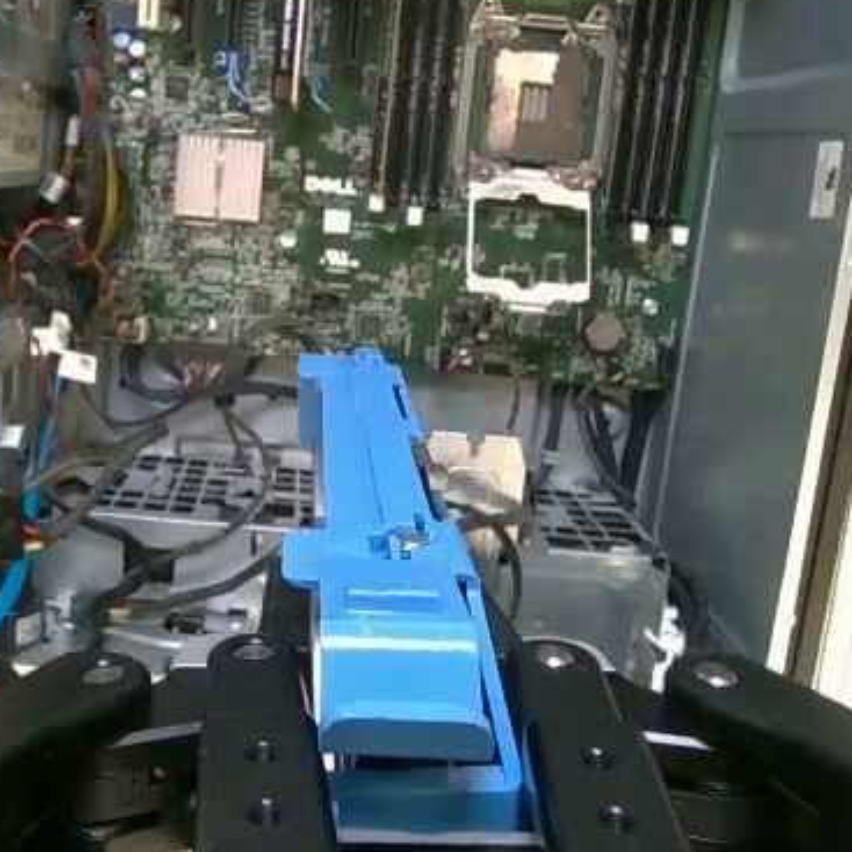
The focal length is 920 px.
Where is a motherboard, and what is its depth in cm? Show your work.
Position in the image: (416, 15)
Opposite edges: (106, 24), (714, 81)
Apparent size = sqrt((714 - 106)^2 + (81 - 24)^2) = 611 px
Real size ≈ 31.5 cm
Depth = focal length * real size / apparent size = 920 * 31.5 / 611 = 47.4 cm
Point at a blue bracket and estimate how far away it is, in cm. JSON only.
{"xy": [405, 653], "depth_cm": 10.3}
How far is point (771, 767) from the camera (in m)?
0.101
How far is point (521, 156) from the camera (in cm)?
47.7
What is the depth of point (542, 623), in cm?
42.5
